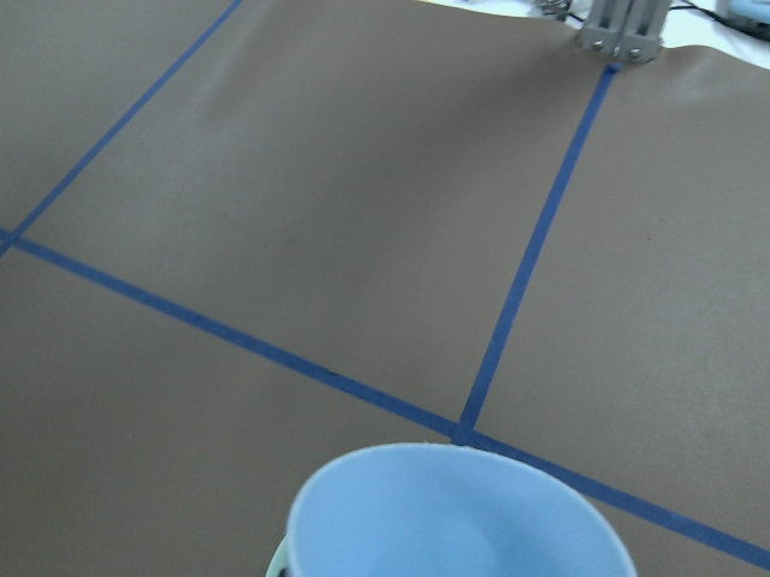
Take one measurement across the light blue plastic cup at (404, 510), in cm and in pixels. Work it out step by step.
Real span ≈ 10.0 cm
Edge pixels: (291, 510), (596, 510)
Apparent span = 596 - 291 = 305 px
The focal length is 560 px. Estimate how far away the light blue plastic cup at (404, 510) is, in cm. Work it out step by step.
Distance = focal length · real span / apparent span = 560 · 10.0 / 305 = 18.4 cm
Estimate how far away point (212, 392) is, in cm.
37.5
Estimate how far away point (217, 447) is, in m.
0.355
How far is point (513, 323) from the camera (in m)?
0.381
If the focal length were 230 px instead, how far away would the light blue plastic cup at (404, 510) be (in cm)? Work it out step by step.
Distance = focal length · real span / apparent span = 230 · 10.0 / 305 = 7.5 cm
